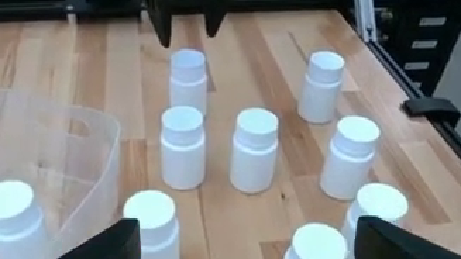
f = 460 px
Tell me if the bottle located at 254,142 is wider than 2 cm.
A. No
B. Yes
B
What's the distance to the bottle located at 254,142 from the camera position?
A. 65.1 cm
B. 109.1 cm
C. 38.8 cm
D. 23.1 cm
C
